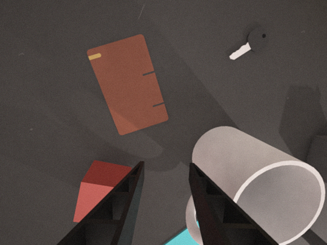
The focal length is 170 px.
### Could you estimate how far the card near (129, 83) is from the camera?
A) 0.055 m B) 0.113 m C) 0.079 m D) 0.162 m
D) 0.162 m

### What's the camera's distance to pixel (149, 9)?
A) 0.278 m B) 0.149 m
B) 0.149 m

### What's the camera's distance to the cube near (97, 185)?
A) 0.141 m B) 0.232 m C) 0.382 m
A) 0.141 m

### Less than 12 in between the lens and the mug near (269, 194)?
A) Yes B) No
A) Yes

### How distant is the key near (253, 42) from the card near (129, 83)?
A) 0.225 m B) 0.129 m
B) 0.129 m

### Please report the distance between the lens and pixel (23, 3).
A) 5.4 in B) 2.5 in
A) 5.4 in

